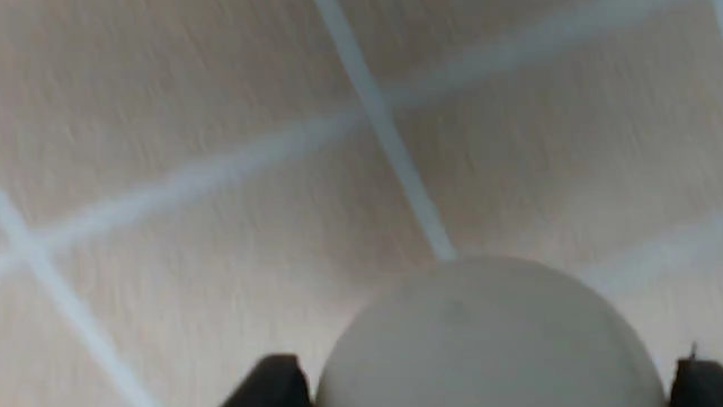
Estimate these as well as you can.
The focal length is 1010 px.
The surface at 187,266 — depth? Use m. 0.138
What's the distance from my viewpoint to the surface at 261,16? Use m. 0.125
Checking: how far is the surface at 436,221 from my camera right now? Use m. 0.138
Need depth of the surface at 350,95 from the camera. Use m. 0.130
Which sits further from the lens, the surface at 283,390 or the surface at 194,109? surface at 194,109
Measure how far the surface at 187,266 and the surface at 436,221 are from each other. Use m. 0.033
Tell me the distance from the viewpoint to the surface at 365,290. Use m. 0.141
